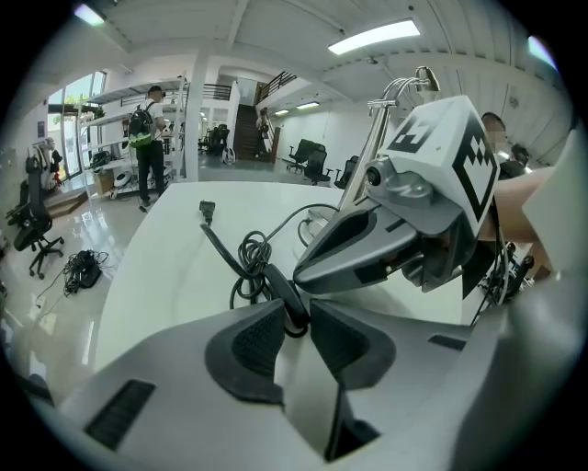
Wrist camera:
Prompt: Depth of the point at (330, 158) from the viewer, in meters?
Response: 3.570 meters.

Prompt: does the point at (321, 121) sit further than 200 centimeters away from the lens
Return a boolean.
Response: True

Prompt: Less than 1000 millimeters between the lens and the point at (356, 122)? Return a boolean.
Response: False

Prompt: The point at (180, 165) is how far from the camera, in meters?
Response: 1.768 meters.

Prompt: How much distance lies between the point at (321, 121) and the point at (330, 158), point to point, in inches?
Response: 52.6 inches.

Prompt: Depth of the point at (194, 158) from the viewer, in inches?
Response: 81.8 inches.

